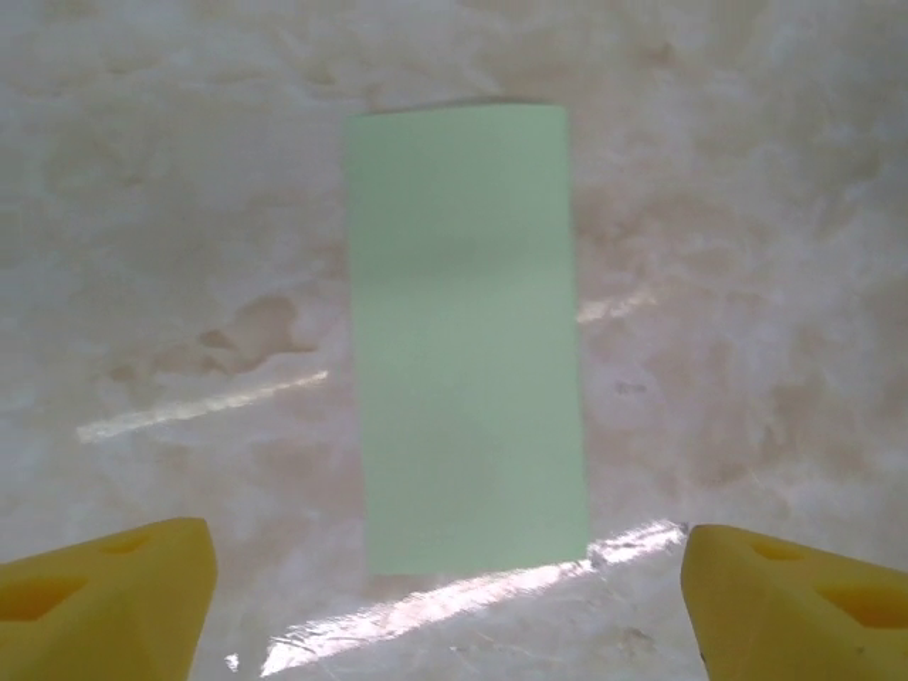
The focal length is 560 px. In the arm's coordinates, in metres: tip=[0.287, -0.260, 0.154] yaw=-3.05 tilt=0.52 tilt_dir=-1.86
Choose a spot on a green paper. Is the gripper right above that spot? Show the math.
Green paper: pixel (461, 244)
Going straight down, the gripper lands at: (377, 435)
Error right in the picture ≈ 0.036 m
Error up in the picture ≈ 0.081 m
Picture right, in the arm's axes = (cos(yaw), sin(yaw)) = (cos(-3.05), sin(-3.05)) = (-0.996, -0.091)
Picture up, in the arm's axes = (-sin(yaw), cos(yaw)) = (0.091, -0.996)
Move = error right × picture right + error up × picture up = 0.036 × (-0.996, -0.091) + 0.081 × (0.091, -0.996) = (-0.028, -0.084) m
New position = tip + move = (0.287, -0.260) + (-0.028, -0.084) = (0.259, -0.344) m
Length of the move = √((-0.028)² + (-0.084)²) = 0.089 m
Lined up (within 0.02 m)? 0.089 ≥ 0.02, so no
